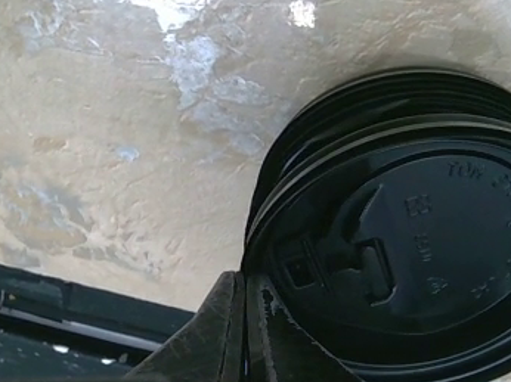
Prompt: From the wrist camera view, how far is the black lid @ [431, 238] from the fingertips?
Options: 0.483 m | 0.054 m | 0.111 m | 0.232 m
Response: 0.054 m

